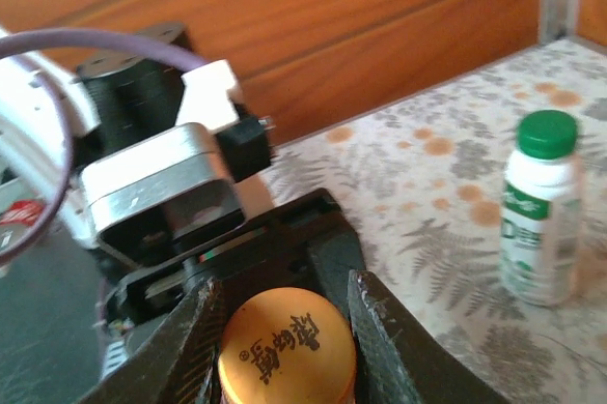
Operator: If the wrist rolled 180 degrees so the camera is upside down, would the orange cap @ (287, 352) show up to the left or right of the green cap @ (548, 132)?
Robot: right
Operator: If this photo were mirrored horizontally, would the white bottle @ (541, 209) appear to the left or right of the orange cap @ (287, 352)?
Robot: left
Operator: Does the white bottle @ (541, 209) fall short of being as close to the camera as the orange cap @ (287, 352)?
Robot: yes
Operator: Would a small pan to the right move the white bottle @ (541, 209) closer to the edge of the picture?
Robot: no
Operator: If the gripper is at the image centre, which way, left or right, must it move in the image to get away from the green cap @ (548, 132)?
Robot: left
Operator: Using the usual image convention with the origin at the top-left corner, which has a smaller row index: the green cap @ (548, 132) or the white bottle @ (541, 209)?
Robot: the green cap
